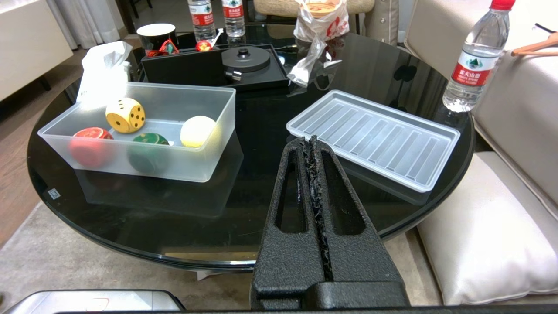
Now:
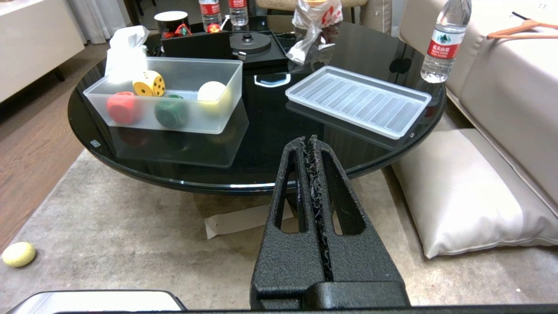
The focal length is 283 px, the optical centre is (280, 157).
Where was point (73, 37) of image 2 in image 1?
[59, 44]
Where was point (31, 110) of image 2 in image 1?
[11, 123]
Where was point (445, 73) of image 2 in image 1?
[473, 102]
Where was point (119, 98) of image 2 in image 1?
[82, 140]
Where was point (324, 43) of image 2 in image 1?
[330, 60]
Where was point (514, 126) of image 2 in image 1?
[543, 154]
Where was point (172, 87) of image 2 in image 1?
[154, 116]
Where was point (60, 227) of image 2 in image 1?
[32, 264]
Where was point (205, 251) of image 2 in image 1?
[194, 296]
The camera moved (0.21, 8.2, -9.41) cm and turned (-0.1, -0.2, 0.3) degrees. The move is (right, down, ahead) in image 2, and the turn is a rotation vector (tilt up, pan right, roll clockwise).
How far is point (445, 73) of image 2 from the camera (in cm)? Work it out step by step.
In image 1: (473, 102)
Lens distortion: small
With the camera's turn undone = (473, 102) rotated by (0.1, 0.2, -0.3) degrees = (474, 100)
Parallax in x = 474 - 445 = 29 px
Pixels from centre = 474 - 280 = 194 px
Depth = (focal length * move right - pixels from centre * move ahead) / parallax = (283 * 0.21 - 194 * (-9.41)) / 29 = (59.43 - (-1825.54)) / 29 = 1884.97 / 29 = 65.0 cm
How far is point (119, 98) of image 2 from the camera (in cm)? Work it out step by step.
In image 1: (82, 140)
Lens distortion: small
With the camera's turn undone = (82, 140) rotated by (0.1, 0.2, -0.3) degrees = (83, 141)
Parallax in y = 141 - 98 = 43 px
Pixels from centre = 141 - 157 = -16 px
Depth = (focal length * move down - pixels from centre * move ahead) / parallax = (283 * 8.2 - (-16) * (-9.41)) / 43 = (2320.6 - 150.56) / 43 = 2170.04 / 43 = 50.5 cm
